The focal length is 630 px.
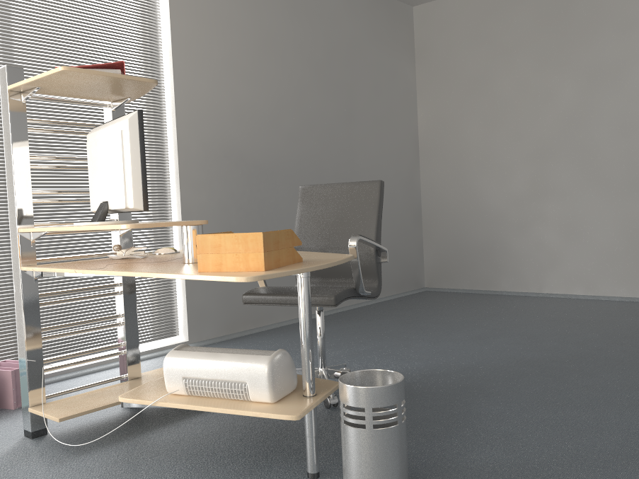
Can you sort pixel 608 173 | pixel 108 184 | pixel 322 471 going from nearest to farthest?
pixel 322 471 → pixel 108 184 → pixel 608 173

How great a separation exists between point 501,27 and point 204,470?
5.12 meters

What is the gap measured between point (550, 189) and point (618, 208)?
0.62 metres

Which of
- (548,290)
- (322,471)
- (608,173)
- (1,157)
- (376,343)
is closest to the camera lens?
(322,471)

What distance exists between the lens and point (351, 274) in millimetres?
3225

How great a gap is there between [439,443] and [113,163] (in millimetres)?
1637

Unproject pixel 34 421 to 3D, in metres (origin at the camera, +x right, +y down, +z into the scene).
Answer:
(-1.20, 0.77, 2.68)

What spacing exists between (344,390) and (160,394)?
0.71 m

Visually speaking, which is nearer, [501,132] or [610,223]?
[610,223]

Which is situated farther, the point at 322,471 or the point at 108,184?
the point at 108,184

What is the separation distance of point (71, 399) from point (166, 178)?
6.24ft

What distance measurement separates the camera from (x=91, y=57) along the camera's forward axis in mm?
3887

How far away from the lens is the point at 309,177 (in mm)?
5297

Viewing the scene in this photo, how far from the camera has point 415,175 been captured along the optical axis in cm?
655

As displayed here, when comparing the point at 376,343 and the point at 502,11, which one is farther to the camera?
the point at 502,11

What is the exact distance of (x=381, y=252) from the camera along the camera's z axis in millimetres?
3164

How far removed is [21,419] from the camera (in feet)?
9.68

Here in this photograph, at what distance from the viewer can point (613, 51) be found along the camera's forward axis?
5.30 m

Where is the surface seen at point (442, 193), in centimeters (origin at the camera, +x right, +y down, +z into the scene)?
(128, -48, 647)

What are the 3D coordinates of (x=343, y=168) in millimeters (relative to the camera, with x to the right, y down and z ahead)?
(217, -638, 5648)

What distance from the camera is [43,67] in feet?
12.0

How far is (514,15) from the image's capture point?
584cm

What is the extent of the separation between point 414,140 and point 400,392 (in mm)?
4914
